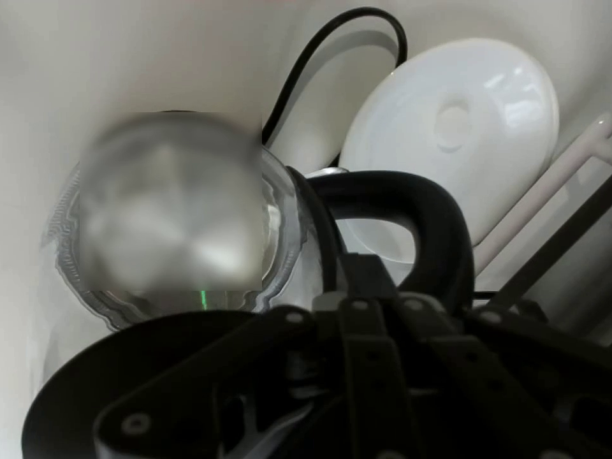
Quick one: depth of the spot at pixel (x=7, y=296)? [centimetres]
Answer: 32.8 centimetres
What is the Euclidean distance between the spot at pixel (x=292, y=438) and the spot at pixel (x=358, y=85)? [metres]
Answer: 0.272 metres
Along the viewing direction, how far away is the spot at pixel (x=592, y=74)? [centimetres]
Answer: 35.8 centimetres
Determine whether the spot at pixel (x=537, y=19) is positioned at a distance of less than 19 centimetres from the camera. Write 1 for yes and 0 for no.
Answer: 0
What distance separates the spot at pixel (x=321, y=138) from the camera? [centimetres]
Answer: 32.8 centimetres
